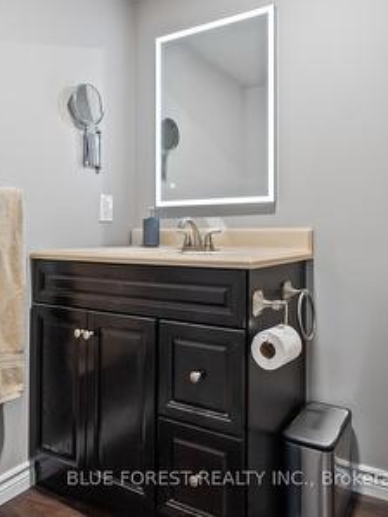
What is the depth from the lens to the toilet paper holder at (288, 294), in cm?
145.0
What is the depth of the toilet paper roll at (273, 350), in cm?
116.4
